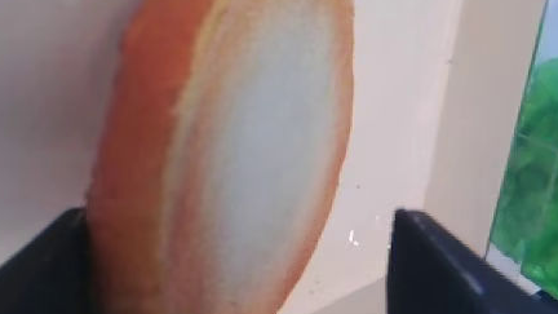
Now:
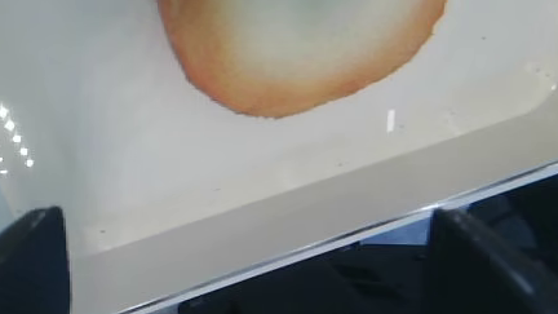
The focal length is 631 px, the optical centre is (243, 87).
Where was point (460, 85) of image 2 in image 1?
[346, 241]
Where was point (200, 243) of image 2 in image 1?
out of view
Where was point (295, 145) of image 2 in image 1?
out of view
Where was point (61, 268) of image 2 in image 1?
on the gripper
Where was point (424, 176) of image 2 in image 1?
out of view
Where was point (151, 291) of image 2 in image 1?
out of view
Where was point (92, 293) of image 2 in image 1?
out of view
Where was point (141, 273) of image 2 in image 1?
out of view
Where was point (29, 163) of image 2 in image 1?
out of view
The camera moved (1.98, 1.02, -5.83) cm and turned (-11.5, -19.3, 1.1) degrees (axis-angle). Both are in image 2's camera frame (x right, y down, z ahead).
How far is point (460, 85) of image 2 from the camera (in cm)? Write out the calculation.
Same point in image 1: (346, 241)
Lens distortion: small
With the camera's turn undone = (346, 241) rotated by (11.5, 19.3, -1.1) degrees = (582, 116)
Disparity in x = 582 - 460 = 122 px
Pixels from centre = 582 - 243 = 339 px
Depth = (focal length × move right - pixels from centre × move ahead) / disparity = (631 × 1.98 - 339 × (-5.83)) / 122 = (1249.38 - (-1976.37)) / 122 = 3225.75 / 122 = 26.4 cm
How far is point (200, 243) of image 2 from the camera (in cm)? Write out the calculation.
Same point in image 1: out of view, so can't triangulate
Estimated depth ≈ 24.7 cm
